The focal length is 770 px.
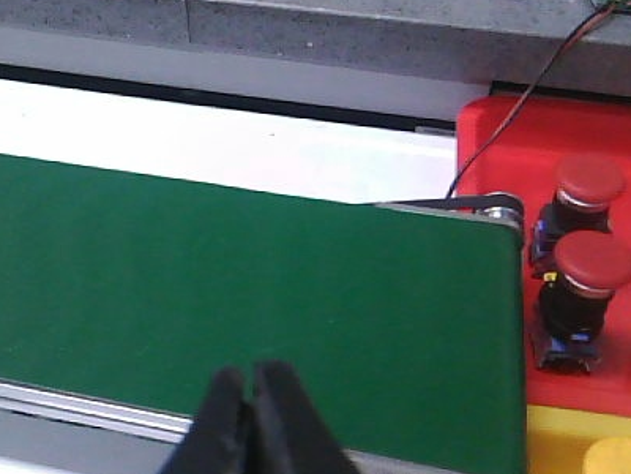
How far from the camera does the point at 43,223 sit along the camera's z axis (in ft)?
1.341

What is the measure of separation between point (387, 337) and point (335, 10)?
257 mm

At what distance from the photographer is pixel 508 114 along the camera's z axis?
51.8cm

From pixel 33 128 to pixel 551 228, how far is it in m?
0.376

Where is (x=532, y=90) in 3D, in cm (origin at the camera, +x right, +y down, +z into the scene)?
(14.3, -9.7, 53.0)

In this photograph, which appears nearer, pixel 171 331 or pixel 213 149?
pixel 171 331

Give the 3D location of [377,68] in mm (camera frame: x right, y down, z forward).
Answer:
(44, -119, 552)

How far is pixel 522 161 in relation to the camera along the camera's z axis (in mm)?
569

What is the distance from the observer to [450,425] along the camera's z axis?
1.106ft

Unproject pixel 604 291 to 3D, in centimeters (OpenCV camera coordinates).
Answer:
(13.9, 2.6, 39.5)

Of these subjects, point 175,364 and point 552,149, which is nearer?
point 175,364

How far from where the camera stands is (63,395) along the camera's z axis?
33.8cm

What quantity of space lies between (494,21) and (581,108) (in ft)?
0.296

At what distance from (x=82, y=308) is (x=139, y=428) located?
6.8cm

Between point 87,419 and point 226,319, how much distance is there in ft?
0.254

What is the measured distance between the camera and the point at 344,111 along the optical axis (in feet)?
1.967

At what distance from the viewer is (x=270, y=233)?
0.411m

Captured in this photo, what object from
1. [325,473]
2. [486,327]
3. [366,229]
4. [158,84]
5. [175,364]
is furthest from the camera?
[158,84]

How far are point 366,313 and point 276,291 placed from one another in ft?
0.148

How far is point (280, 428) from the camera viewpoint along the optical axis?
0.092 meters

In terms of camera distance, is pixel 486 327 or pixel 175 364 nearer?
pixel 175 364

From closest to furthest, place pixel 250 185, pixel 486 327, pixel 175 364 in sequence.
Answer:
pixel 175 364 → pixel 486 327 → pixel 250 185

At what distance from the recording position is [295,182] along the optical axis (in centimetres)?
54.7
